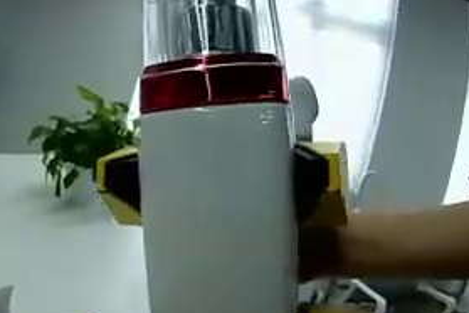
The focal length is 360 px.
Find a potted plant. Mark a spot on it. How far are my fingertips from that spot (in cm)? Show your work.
Where the fingertips would meet: pixel (181, 285), depth: about 12.4 cm
Potted plant: pixel (74, 143), depth: about 102.2 cm
Forward = object depth - fingertip depth = 102.2 - 12.4 = 89.8 cm
Right of the fingertips: about -33.5 cm
Down from the fingertips: about -6.3 cm
Distance = sqrt(forward^2 + right^2 + down^2) = sqrt(89.8^2 + (-33.5)^2 + (-6.3)^2) = 96.1 cm
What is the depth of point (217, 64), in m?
0.086
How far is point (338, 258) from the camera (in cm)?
23.7
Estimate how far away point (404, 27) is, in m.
2.121
